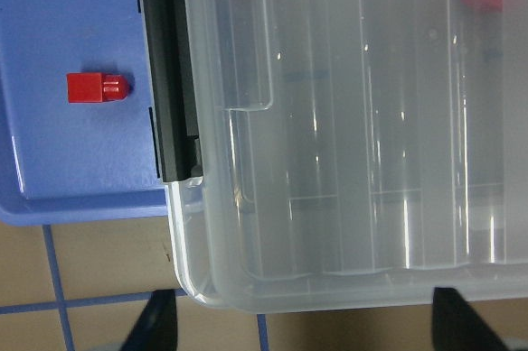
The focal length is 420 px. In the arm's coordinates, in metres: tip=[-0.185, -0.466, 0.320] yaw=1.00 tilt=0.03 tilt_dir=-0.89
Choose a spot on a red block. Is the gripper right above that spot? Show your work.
Red block: pixel (86, 87)
Going straight down, the gripper lands at: (287, 155)
Offset right in the image ≈ -0.213 m
Offset up in the image ≈ 0.080 m
Image right, in the arm's axes = (cos(yaw), sin(yaw)) = (cos(1.00), sin(1.00)) = (0.540, 0.841)
Image up, in the arm's axes = (-sin(yaw), cos(yaw)) = (-0.841, 0.540)
Move = offset right · image right + offset up · image up = -0.213 · (0.540, 0.841) + 0.080 · (-0.841, 0.540) = (-0.182, -0.136) m
Target = tip + move = (-0.185, -0.466) + (-0.182, -0.136) = (-0.367, -0.602) m
Length of the move = √((-0.182)² + (-0.136)²) = 0.227 m
Lined up (within 0.02 m)? 0.227 ≥ 0.02, so no
